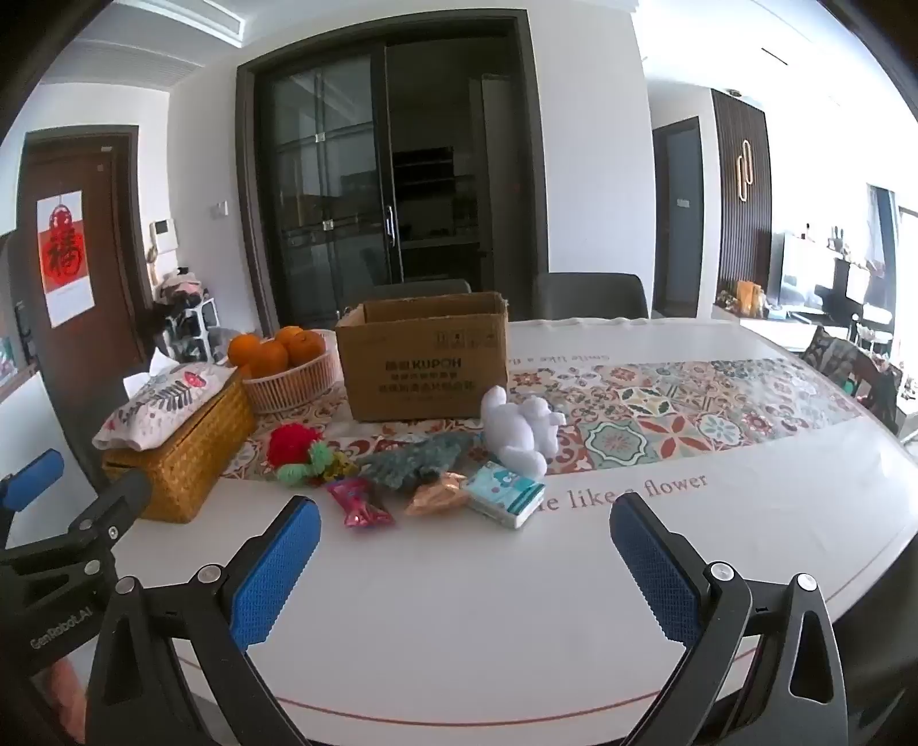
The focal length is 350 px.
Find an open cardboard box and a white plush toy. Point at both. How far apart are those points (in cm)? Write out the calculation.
Open cardboard box: at (422, 356), depth ≈ 46.2 cm
White plush toy: at (520, 428), depth ≈ 39.4 cm
Gap across the image ≈ 14.7 cm
Depth gap = 46.2 - 39.4 = 6.8 cm
Distance = sqrt(gap across the image^2 + depth gap^2) = sqrt(14.7^2 + 6.8^2) = 16.2 cm
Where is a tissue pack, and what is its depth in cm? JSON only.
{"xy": [505, 495], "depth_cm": 33.4}
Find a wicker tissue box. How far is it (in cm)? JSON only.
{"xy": [184, 454], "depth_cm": 34.0}
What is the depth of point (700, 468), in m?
0.37
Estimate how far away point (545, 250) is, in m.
1.57
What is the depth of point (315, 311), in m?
1.83
